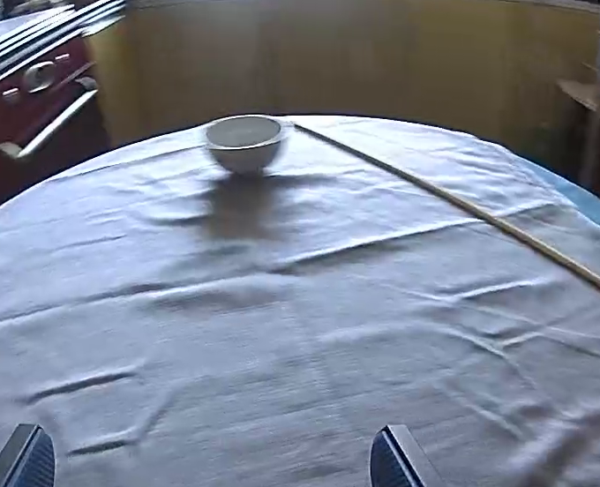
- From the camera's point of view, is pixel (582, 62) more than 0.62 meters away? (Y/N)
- Y
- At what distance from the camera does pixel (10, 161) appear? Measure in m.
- 0.882 meters
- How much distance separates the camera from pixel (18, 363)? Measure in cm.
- 42.6 centimeters
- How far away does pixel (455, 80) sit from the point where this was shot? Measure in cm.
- 161.8 centimeters
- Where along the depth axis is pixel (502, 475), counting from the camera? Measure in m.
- 0.333 meters
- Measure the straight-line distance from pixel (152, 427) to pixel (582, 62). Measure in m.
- 1.730 meters
